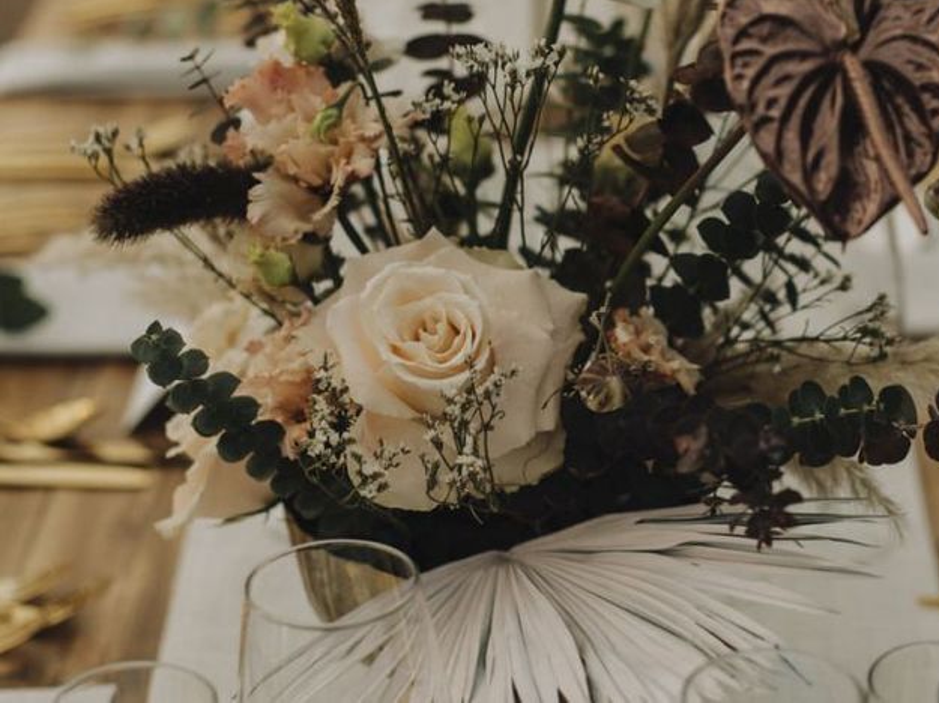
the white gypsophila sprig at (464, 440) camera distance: 984 millimeters
